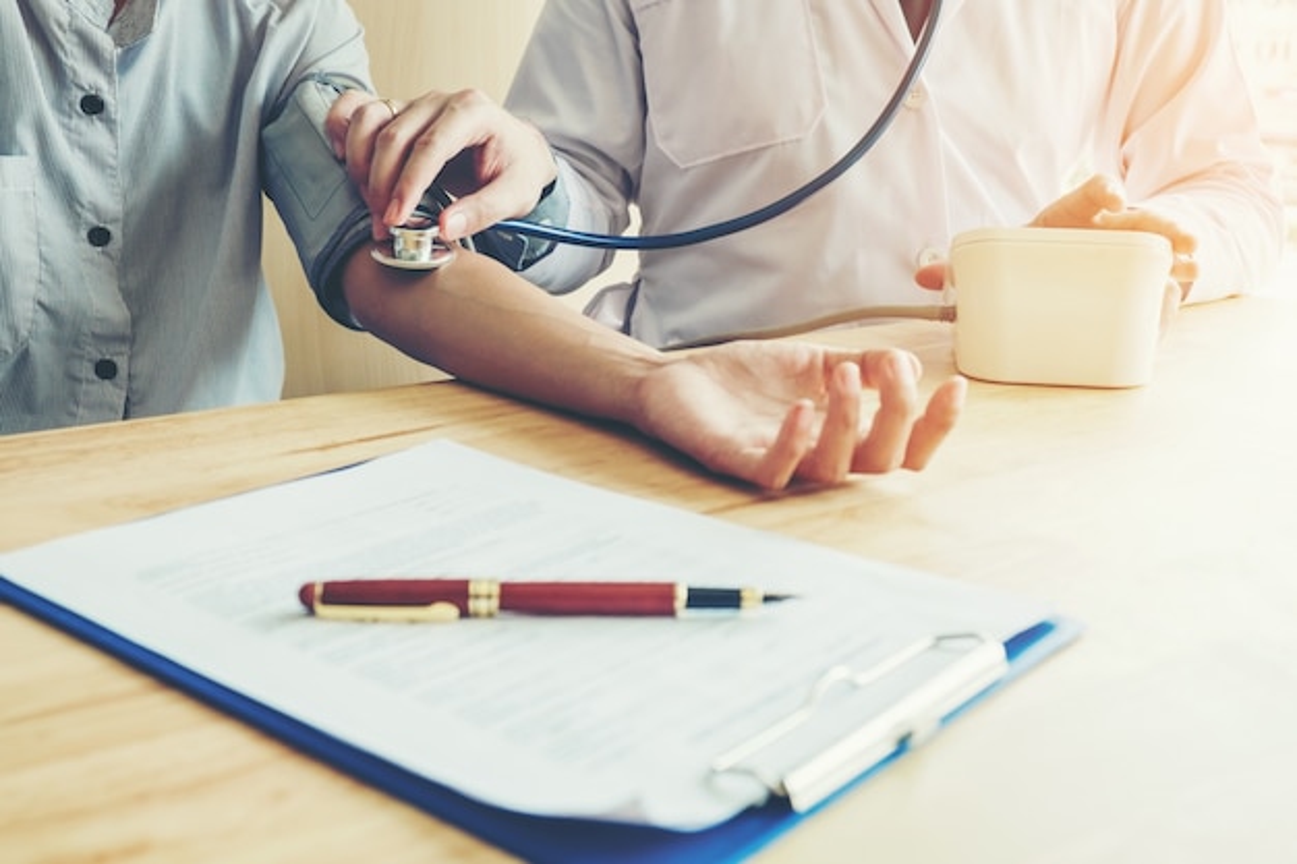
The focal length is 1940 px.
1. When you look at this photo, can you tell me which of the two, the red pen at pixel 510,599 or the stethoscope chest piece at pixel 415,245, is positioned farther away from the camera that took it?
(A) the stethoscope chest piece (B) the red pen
(A)
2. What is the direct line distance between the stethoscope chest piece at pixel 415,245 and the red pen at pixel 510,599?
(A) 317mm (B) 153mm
(A)
